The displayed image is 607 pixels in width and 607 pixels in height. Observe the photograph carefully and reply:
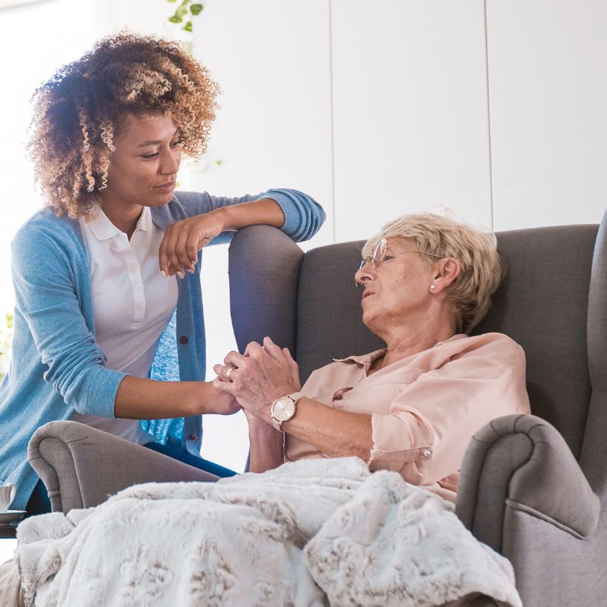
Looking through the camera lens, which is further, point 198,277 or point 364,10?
point 364,10

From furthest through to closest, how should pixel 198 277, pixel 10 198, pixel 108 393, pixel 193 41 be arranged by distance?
pixel 10 198 > pixel 193 41 > pixel 198 277 > pixel 108 393

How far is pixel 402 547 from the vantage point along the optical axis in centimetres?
108

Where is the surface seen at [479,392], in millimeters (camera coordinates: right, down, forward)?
(287, 145, 1477)

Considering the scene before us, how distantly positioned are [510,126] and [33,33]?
8.14 ft

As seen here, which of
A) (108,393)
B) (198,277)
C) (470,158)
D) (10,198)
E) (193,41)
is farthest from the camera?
(10,198)

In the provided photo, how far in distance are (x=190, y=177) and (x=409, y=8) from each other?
1054 millimetres

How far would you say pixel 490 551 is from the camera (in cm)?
111

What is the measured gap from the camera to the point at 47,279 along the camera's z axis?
70.9 inches

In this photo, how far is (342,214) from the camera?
2866mm

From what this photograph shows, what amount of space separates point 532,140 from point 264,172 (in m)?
0.86

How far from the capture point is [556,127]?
261cm

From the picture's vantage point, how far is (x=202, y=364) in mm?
2100

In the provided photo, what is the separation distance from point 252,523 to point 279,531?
4cm

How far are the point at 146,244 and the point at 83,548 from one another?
3.12ft

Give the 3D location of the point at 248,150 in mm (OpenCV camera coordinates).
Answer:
(-181, -505, 3005)

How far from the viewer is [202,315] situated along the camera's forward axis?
2127mm

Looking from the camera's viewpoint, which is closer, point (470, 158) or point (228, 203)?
point (228, 203)

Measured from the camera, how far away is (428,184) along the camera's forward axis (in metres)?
2.76

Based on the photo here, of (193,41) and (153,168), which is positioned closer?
(153,168)

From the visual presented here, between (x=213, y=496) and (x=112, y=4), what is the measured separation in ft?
9.79

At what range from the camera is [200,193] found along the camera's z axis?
2.24 meters

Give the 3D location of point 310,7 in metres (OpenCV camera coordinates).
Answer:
(0.02, -0.96, 2.96)
